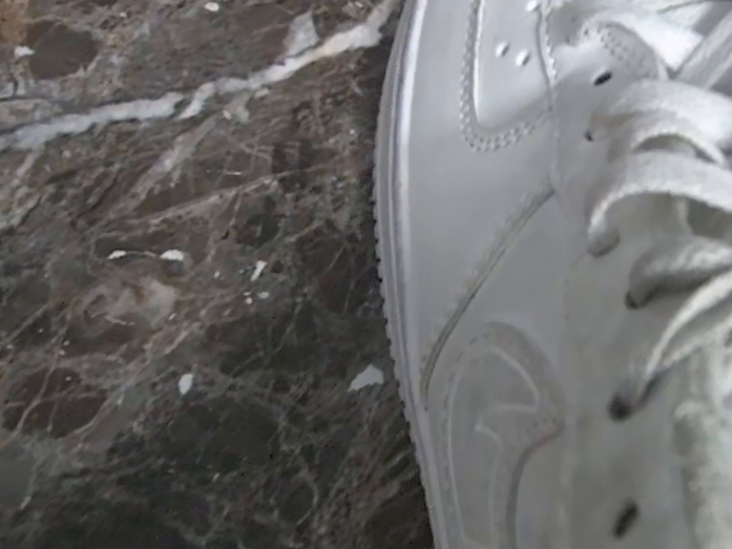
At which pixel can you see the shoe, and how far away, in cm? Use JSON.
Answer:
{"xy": [543, 79], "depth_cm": 13.0}

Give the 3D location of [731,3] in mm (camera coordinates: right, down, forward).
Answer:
(71, -50, 124)

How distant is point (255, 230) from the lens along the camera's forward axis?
0.623 ft

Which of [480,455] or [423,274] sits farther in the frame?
[423,274]

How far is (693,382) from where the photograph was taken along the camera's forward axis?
0.225 ft

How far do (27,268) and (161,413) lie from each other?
45 mm

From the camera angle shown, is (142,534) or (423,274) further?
(142,534)

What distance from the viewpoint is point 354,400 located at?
0.177 m

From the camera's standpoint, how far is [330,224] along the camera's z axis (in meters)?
0.189

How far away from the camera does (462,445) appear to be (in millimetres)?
122

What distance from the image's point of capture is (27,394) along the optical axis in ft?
0.599

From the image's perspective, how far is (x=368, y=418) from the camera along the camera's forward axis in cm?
17.6

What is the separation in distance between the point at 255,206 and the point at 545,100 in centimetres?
8.8

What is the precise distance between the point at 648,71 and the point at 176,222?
12.1 cm

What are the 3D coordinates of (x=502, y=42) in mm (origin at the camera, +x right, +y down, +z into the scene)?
(28, -44, 140)

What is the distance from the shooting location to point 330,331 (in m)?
0.182

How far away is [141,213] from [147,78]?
35mm

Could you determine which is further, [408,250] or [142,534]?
[142,534]
